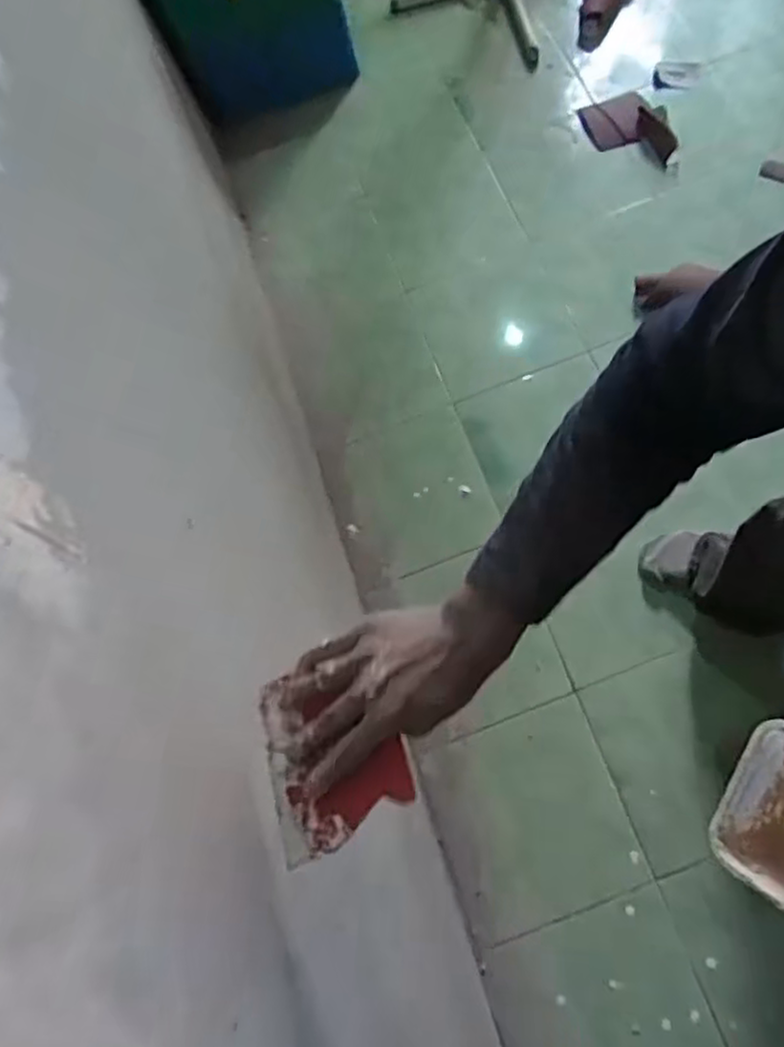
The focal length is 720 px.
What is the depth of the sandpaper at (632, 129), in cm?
166.6
